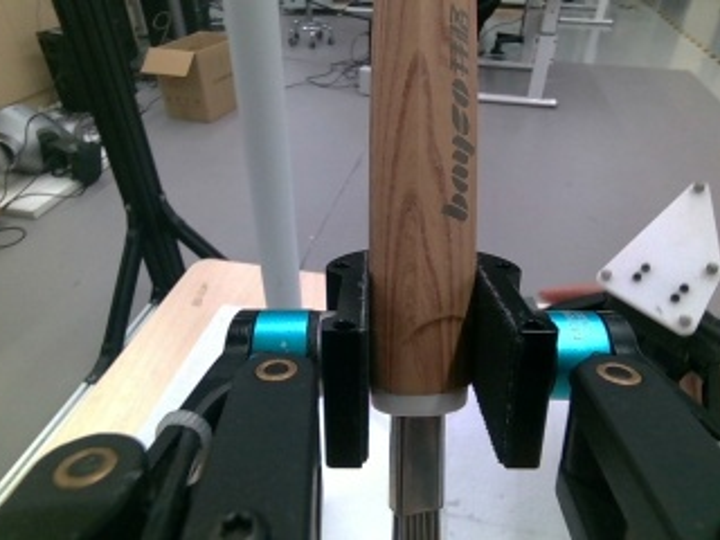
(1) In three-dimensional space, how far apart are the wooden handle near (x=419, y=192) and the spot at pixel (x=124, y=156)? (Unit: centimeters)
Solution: That's roughly 128.4 cm.
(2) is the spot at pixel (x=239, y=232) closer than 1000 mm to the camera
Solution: No.
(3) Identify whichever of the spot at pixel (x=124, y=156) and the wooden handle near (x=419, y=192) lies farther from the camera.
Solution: I think the spot at pixel (x=124, y=156).
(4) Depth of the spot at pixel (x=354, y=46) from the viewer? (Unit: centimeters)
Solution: It's 360.5 cm away.
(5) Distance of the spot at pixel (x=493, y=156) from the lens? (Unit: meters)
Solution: Approximately 2.208 m.
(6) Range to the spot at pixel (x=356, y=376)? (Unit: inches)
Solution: I'd say 3.1 in.
